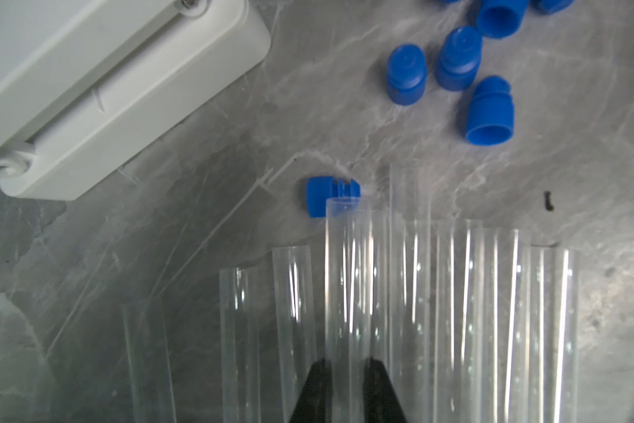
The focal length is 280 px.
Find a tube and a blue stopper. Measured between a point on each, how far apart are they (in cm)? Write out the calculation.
Tube: pixel (291, 258), depth ≈ 12.4 cm
Blue stopper: pixel (459, 57), depth ≈ 9.7 cm
Gap in the image plane ≈ 9.4 cm
Depth gap = 12.4 - 9.7 = 2.7 cm
Straight-line distance = √(gap in the image plane² + depth gap²) = √(9.4² + 2.7²) = 9.8 cm
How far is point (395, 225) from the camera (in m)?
0.115
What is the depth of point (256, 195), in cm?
12.9
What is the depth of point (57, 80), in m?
0.097
